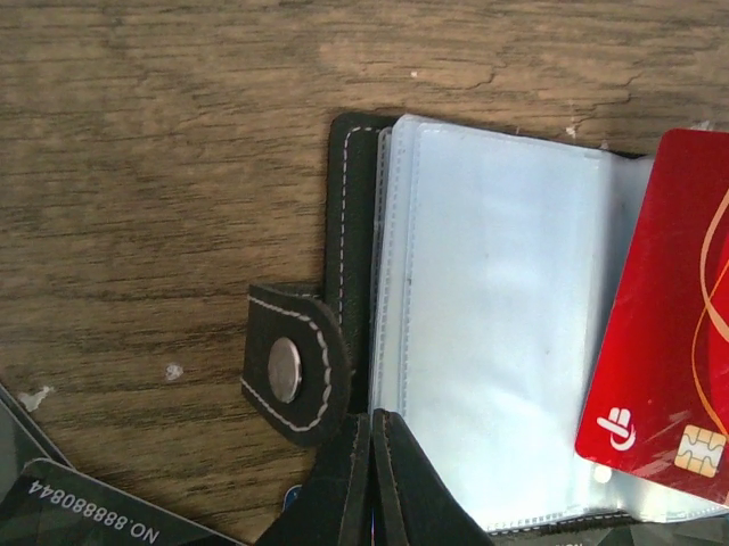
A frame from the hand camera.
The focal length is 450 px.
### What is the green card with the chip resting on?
The card with the chip is red, not green; it's on the clear plastic sleeves.

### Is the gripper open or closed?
The gripper looks closed, with its dark fingers together.

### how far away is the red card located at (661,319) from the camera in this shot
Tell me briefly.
Looks like 10.9 cm.

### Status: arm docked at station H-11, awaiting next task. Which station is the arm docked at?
The arm is docked at station H-11.

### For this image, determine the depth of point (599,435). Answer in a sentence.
It's 11.3 cm away.

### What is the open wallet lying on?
A wooden surface.

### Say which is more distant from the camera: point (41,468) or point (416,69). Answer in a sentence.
Point (416,69) is more distant.

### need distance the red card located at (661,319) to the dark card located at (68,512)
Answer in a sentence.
I get 14.0 cm.

